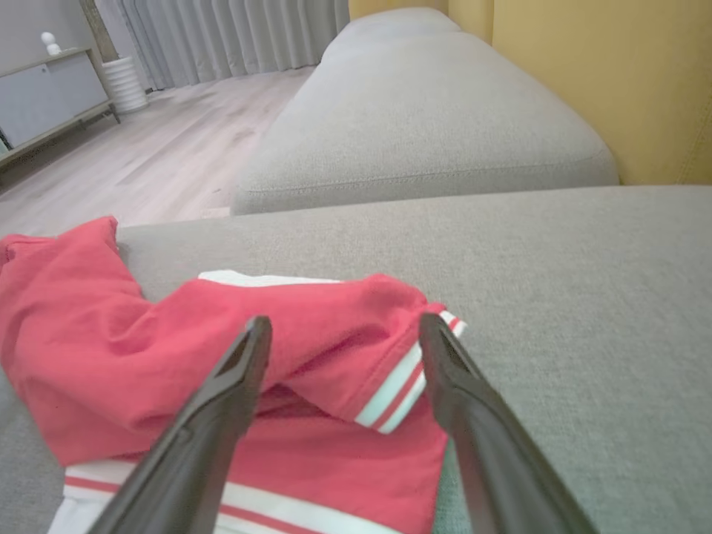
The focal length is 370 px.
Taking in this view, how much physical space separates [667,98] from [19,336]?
0.652 meters

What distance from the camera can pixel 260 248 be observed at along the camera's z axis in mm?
308

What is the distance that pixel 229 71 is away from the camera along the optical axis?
341.6 cm

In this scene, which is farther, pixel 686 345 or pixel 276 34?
pixel 276 34

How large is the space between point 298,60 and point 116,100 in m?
1.515

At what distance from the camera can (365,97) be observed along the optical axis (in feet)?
2.318

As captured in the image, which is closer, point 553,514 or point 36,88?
point 553,514

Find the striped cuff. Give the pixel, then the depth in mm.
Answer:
[399,386], 151 mm

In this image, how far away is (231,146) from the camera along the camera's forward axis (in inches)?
71.25

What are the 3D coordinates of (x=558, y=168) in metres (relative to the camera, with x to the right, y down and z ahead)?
(0.258, -0.125, 0.483)

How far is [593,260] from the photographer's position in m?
0.248

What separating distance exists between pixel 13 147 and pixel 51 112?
361mm

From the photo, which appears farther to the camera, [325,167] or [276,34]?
[276,34]

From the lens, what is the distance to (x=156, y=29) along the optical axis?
323.3 centimetres

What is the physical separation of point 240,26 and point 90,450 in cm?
382.4

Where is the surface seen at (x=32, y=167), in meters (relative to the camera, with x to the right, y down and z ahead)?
(-1.928, -0.600, 2.087)

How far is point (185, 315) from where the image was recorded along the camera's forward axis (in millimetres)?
158

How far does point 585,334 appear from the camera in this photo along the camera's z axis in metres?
0.197
